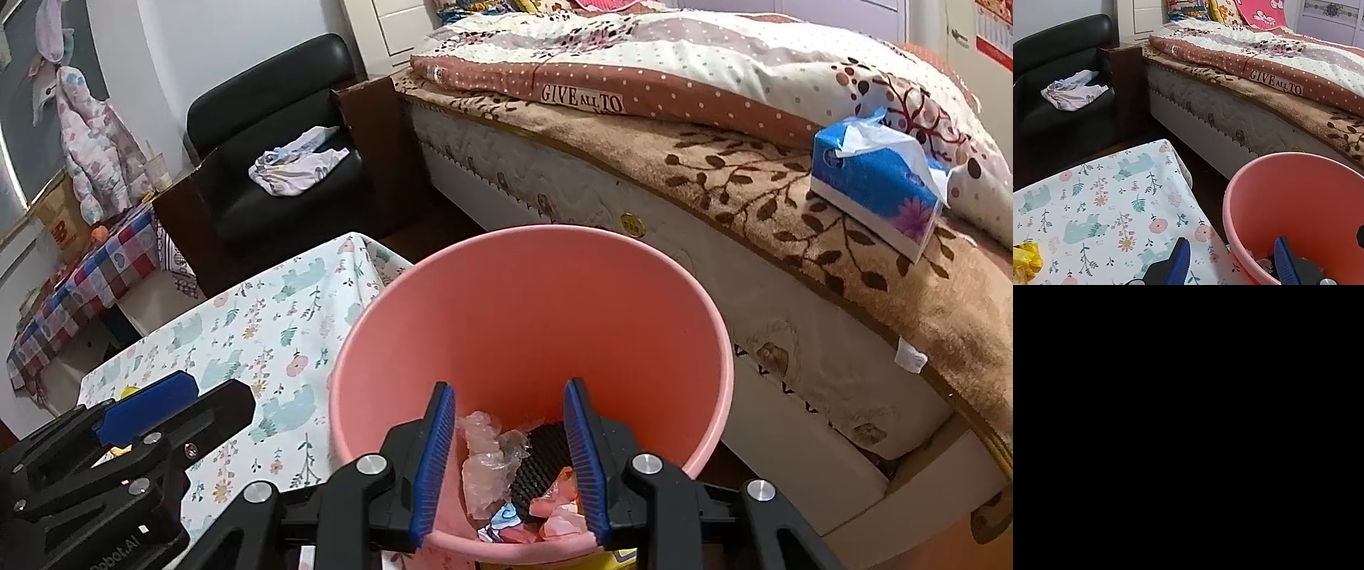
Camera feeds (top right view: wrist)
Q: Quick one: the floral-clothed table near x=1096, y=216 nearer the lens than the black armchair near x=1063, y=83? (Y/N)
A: Y
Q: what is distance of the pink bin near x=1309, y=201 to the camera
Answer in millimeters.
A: Looks like 305 mm.
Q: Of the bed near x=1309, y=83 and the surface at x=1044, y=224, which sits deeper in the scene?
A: I think the bed near x=1309, y=83.
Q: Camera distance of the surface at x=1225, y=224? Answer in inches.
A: 7.9 in or so.
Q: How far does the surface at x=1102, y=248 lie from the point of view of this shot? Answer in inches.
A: About 8.9 in from the camera.
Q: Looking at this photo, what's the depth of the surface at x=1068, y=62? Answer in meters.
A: It's about 1.325 m away.
